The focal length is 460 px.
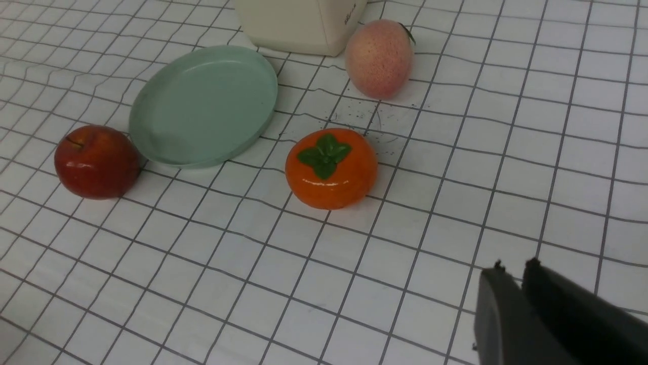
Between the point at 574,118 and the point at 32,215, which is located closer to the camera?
the point at 574,118

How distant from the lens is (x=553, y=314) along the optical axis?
90mm

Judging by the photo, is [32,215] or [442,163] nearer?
[442,163]

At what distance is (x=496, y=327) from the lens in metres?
0.087

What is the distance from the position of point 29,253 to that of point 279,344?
1.066 feet

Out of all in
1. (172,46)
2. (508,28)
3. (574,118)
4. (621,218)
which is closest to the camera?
(621,218)

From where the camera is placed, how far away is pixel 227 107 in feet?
1.854

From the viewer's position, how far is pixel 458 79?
523 millimetres

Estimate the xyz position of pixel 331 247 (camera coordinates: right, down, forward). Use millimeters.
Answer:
(-2, 55, 445)

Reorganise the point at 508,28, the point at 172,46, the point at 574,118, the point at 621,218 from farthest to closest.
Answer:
the point at 172,46, the point at 508,28, the point at 574,118, the point at 621,218

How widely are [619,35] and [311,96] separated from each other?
0.351m

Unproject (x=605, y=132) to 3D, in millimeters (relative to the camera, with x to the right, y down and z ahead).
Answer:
(264, -57, 449)

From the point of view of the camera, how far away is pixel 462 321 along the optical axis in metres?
0.383

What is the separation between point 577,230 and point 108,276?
0.458 meters

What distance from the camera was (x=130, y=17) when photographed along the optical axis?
74.1cm

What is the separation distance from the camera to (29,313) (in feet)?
1.569

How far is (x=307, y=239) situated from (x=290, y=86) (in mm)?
216

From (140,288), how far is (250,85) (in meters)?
0.271

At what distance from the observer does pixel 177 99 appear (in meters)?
0.591

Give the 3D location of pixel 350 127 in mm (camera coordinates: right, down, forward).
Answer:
(19, -72, 520)

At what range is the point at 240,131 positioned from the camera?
0.537m

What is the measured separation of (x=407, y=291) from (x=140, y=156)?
363mm

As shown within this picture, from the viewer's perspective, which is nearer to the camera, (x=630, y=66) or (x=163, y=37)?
(x=630, y=66)
